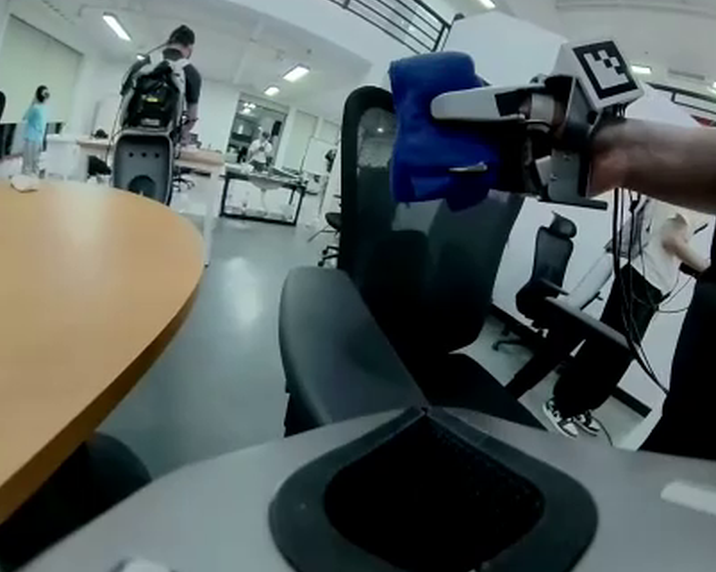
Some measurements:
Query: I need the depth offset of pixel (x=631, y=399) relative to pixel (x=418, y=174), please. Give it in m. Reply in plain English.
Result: The extra depth of pixel (x=631, y=399) over pixel (x=418, y=174) is 1.13 meters.
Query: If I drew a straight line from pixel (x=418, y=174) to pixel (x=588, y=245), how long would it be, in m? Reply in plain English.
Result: In the real scene, pixel (x=418, y=174) and pixel (x=588, y=245) are separated by 2.37 meters, point to point.
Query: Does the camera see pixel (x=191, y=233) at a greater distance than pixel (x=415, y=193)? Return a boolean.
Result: True
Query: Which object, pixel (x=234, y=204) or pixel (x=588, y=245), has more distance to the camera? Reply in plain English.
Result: Of pixel (x=234, y=204) and pixel (x=588, y=245), the more distant from the viewpoint is pixel (x=234, y=204).
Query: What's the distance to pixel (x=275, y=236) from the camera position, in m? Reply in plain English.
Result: Relative to the camera, pixel (x=275, y=236) sits at a depth of 3.05 meters.
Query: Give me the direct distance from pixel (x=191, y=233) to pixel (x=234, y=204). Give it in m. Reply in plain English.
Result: Taking depth into account, pixel (x=191, y=233) and pixel (x=234, y=204) are 3.47 meters apart.
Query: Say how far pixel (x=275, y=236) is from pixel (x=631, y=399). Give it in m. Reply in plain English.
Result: The vector from pixel (x=275, y=236) to pixel (x=631, y=399) has a length of 3.77 meters.
